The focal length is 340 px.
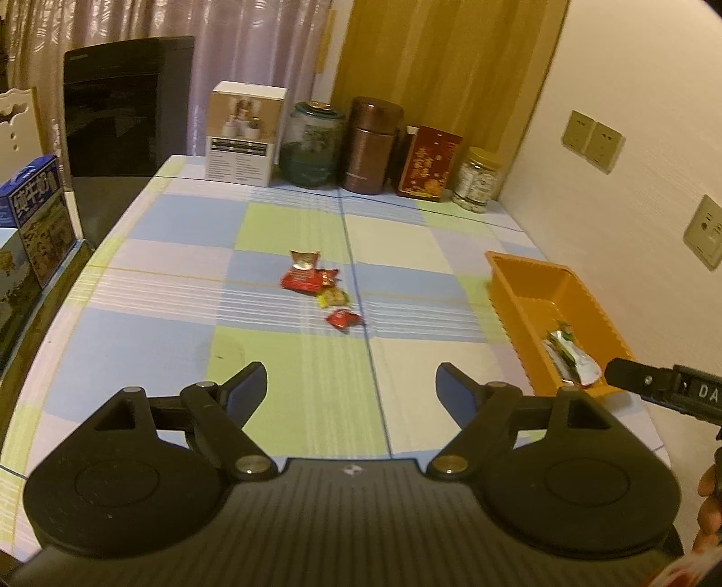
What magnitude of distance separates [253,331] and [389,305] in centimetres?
18.3

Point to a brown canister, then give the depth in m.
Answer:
(372, 145), 0.631 m

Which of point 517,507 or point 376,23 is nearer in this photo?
point 517,507

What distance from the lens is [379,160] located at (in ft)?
2.155

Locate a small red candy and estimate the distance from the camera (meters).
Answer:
[341,319], 0.393 meters

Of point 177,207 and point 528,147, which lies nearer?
point 177,207

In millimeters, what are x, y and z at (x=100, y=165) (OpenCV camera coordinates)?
(-678, -327, 685)

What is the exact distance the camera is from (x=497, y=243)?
0.665 m

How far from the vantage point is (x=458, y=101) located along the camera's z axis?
2.204ft

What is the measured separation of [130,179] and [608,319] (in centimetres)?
110.9

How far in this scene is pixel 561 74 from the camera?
57.8 cm

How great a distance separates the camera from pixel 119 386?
0.864ft

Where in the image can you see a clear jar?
(478, 185)

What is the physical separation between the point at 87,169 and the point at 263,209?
2.034 feet

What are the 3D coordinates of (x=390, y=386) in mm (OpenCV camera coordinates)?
(42, 107, 349)

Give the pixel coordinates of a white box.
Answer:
(243,133)

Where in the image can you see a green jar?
[313,145]

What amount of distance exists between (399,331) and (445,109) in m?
0.558

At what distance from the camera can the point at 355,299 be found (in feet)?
1.461

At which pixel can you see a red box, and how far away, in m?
(428, 163), 0.676 m

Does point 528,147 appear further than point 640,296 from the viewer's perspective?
Yes

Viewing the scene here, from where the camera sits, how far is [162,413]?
0.275 feet

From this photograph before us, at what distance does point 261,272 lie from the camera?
441mm
